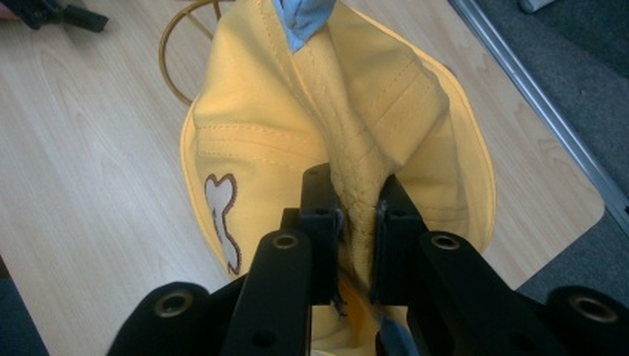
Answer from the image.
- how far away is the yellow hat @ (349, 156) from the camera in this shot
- 8.7 cm
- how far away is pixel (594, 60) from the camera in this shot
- 119.5 cm
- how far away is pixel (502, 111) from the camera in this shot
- 41.2 cm
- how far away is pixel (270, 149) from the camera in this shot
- 12.2 cm
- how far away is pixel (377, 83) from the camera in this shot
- 13.1 cm
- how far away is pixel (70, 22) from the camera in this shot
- 34.4 cm
